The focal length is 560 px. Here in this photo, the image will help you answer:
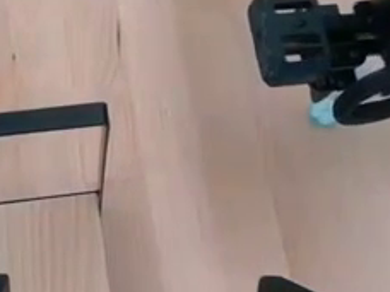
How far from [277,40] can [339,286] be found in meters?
0.198

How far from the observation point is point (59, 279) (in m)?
0.347

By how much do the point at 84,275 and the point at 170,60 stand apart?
20.0 cm

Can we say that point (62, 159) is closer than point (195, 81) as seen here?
Yes

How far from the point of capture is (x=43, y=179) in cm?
41.6

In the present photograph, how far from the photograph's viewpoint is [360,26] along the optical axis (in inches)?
13.37

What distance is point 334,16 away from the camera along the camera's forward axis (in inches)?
13.29

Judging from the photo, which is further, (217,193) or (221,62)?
(221,62)

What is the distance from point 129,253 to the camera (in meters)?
0.407

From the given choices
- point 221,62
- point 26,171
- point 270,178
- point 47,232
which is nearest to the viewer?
point 47,232

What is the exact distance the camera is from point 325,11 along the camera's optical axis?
338 mm

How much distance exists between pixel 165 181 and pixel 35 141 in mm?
107

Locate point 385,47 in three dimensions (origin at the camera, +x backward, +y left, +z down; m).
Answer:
(-0.333, -0.101, -0.053)

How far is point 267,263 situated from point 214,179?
7.4 centimetres

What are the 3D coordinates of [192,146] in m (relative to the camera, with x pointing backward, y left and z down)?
(-0.446, 0.004, 0.001)

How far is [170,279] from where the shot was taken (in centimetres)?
40.5

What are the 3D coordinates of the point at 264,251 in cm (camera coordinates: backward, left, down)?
(-42.5, -5.0, 8.0)

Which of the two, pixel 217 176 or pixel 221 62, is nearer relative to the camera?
pixel 217 176

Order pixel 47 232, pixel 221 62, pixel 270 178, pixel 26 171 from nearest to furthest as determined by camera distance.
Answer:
pixel 47 232 < pixel 26 171 < pixel 270 178 < pixel 221 62

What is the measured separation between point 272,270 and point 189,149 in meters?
0.111

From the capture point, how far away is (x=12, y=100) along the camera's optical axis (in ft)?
1.427

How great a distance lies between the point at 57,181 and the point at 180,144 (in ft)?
0.331

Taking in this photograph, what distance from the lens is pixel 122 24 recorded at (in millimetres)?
475
